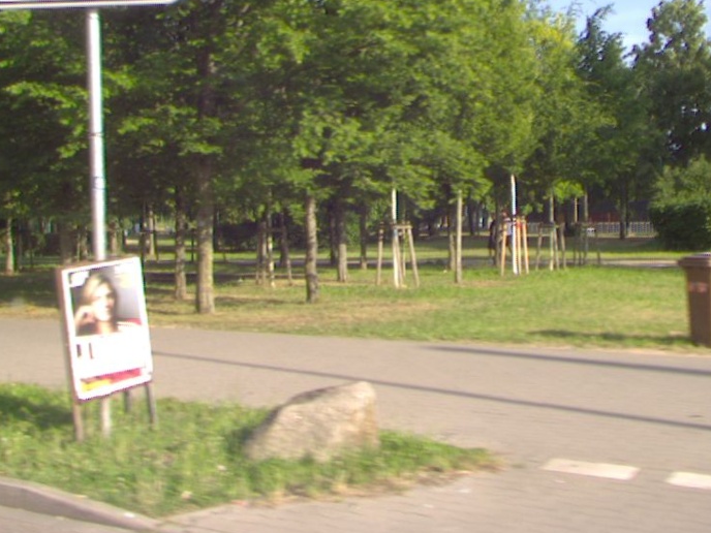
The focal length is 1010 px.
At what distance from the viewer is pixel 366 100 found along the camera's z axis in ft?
45.6

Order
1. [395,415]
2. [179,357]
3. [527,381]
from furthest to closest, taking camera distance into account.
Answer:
[179,357] → [527,381] → [395,415]

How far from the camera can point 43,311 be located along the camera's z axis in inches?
605

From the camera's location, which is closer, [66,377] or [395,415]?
[395,415]

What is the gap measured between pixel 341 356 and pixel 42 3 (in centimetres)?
489

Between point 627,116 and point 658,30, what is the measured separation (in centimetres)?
2290

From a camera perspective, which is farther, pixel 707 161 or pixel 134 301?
pixel 707 161

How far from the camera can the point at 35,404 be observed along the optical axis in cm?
805

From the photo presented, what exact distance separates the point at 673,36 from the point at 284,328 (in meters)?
41.4

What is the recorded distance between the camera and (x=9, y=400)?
8.26m

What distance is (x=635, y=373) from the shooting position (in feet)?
29.5

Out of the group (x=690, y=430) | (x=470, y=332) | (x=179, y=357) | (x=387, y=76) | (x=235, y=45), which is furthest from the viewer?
(x=387, y=76)

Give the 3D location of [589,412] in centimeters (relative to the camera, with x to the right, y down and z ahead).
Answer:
(172, 104, 756)

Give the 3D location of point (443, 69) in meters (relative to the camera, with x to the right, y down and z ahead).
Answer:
(1.34, -2.89, 15.41)

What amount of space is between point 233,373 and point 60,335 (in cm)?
394

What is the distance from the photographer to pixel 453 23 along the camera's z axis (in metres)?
12.8

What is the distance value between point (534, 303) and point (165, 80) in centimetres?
686

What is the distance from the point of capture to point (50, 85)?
1483 centimetres

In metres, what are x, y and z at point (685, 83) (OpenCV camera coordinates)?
(15.72, -8.40, 48.47)

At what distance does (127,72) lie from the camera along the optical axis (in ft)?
46.9

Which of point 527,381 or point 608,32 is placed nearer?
point 527,381

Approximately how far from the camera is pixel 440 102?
1363 centimetres

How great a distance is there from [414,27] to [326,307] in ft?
17.0
